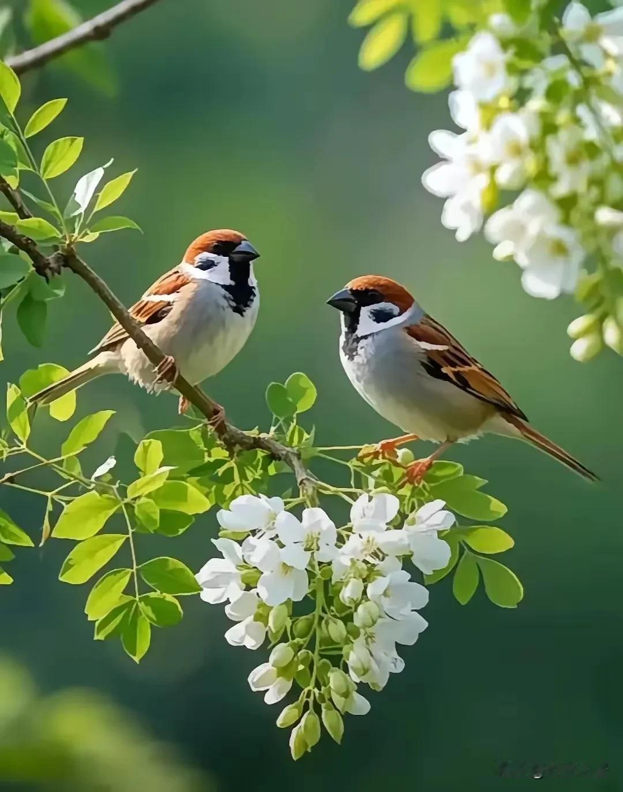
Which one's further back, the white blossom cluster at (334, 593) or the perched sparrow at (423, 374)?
the perched sparrow
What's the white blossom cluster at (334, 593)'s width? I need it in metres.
0.085 m
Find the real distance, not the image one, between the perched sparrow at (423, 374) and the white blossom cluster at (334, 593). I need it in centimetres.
14.9 cm
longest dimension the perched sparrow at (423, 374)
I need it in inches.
5.6 in
